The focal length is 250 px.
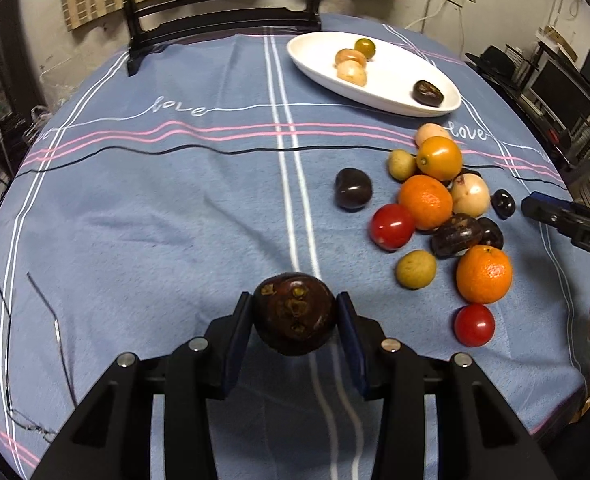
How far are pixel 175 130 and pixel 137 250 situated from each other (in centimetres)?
12.6

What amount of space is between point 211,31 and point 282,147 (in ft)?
1.166

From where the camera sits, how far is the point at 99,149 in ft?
0.614

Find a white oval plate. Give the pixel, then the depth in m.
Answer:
(391,92), 0.272 m

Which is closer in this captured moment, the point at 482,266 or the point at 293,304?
the point at 293,304

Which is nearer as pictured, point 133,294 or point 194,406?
point 194,406

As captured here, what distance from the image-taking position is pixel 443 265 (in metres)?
0.170

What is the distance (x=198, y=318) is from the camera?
0.450 feet

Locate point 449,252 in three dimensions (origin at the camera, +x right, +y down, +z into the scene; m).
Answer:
(0.113, 0.010, 0.157)

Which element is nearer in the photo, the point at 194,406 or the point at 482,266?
the point at 194,406

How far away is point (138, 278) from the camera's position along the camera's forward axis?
142 millimetres

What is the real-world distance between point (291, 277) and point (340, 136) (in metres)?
0.166

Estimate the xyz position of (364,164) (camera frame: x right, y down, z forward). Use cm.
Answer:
(6.2, -6.7, 21.0)

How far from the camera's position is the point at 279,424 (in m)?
0.110

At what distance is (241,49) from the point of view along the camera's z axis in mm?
311

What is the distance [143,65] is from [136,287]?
1.302 feet

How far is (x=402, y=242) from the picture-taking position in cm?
15.9

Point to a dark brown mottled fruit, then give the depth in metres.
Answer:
(294, 318), 0.102 metres

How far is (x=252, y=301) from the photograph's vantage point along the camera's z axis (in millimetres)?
114
